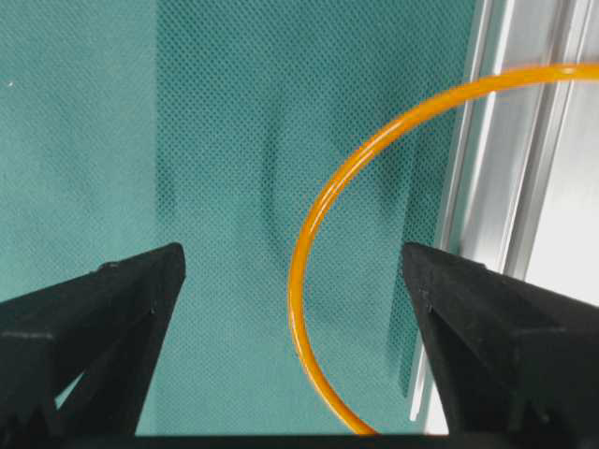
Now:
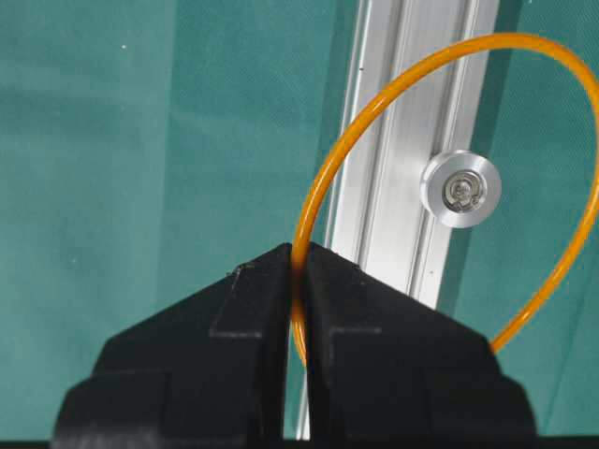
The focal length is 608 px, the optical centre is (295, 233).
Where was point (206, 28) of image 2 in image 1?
out of view
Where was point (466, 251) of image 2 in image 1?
out of view
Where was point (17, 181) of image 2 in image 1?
out of view
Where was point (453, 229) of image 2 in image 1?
out of view
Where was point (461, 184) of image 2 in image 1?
out of view
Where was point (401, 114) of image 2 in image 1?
out of view
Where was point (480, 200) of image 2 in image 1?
out of view
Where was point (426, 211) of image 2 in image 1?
out of view
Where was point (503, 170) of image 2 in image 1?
out of view
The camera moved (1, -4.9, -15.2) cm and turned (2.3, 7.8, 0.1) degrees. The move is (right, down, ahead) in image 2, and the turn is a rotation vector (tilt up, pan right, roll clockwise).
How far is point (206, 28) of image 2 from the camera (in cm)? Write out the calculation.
In image 1: out of view, so can't triangulate
Depth ≈ 29.7 cm
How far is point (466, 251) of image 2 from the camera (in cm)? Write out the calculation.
In image 1: out of view, so can't triangulate
Depth ≈ 34.4 cm
